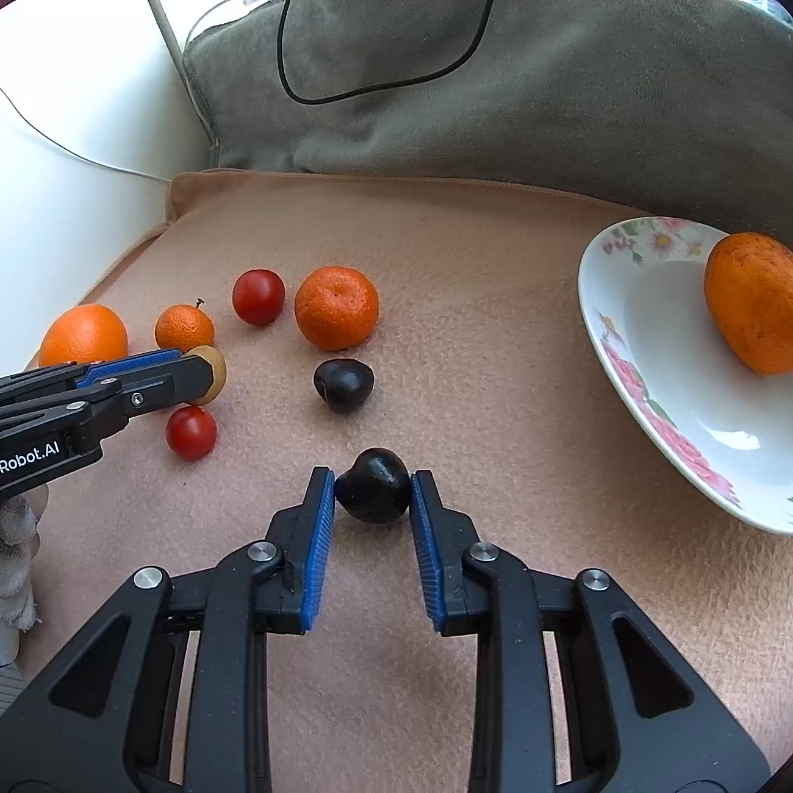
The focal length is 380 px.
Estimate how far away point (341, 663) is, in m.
0.097
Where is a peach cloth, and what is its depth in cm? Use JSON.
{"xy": [495, 394], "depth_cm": 14.7}
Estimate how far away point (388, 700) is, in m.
0.086
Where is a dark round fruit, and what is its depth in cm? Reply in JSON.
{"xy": [373, 488], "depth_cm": 11.4}
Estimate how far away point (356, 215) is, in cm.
25.8
